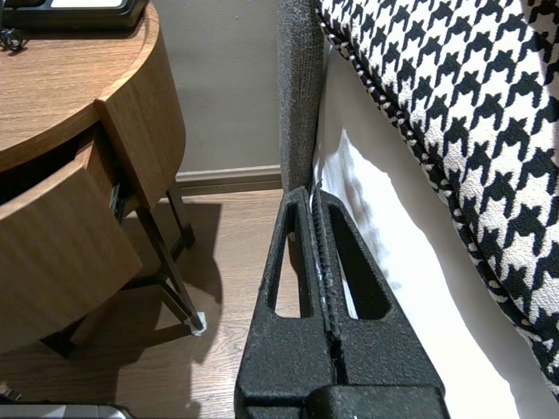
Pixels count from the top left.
Query: If I'm looking through this camera, how far away is pixel (244, 147)? [cm]
Result: 94.1 cm
Query: Tell me the depth offset from pixel (516, 18) to pixel (140, 384). [cm]
Result: 52.0 cm
Query: Is pixel (340, 77) more in the foreground than pixel (205, 361)? Answer yes or no.
Result: yes
Query: What's the straight distance from pixel (140, 384) over to pixel (27, 155)? [cm]
Result: 59.9 cm
Query: Please tell me whether pixel (496, 232) or pixel (27, 155) is farther from the camera.
Result: pixel (27, 155)
Query: Can you measure pixel (516, 18) to pixel (244, 147)? [cm]
Result: 75.8 cm
